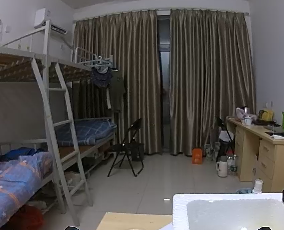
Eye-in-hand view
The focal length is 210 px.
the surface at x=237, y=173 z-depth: 2.464 metres
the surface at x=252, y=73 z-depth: 3.194 metres
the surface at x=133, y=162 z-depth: 3.194 metres
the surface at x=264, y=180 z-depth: 1.525 metres
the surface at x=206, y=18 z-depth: 3.304 metres
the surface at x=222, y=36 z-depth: 3.269 metres
